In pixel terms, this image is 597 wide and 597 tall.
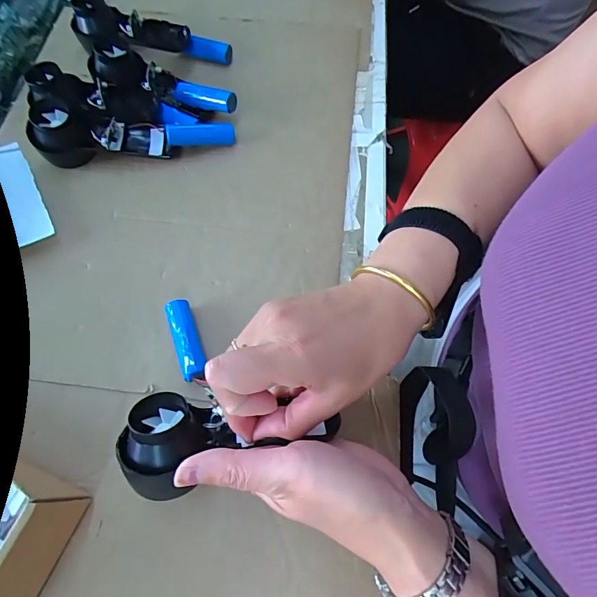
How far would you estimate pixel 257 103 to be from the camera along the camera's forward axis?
0.481 m

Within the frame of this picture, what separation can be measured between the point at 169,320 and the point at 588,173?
323 mm

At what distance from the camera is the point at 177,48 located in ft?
1.598

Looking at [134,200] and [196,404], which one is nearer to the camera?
[196,404]

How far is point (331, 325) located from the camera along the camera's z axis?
0.736 feet

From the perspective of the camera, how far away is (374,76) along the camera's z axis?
1.639 ft

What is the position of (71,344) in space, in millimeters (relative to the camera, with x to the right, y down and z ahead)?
(-205, 42, 360)

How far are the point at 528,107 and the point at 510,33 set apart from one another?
1.738 feet

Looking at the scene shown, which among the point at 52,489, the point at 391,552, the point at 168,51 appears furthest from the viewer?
the point at 168,51

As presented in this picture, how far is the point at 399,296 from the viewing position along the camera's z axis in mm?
254

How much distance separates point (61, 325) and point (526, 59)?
2.664 ft

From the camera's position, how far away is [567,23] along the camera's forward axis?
0.654m

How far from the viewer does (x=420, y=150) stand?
92.1cm

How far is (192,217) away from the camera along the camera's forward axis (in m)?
0.417

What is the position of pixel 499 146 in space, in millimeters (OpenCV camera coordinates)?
(151, -114, 301)

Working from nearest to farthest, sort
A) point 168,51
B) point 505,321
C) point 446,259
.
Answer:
point 505,321 < point 446,259 < point 168,51

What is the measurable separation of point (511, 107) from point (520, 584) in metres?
0.318

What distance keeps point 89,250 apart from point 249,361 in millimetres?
283

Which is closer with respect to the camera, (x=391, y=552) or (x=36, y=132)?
(x=391, y=552)

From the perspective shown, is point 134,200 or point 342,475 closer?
point 342,475

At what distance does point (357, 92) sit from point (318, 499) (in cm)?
45.9

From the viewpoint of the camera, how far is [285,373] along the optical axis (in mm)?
208

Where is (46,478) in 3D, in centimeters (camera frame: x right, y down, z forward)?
(-19.9, 14.1, 31.4)
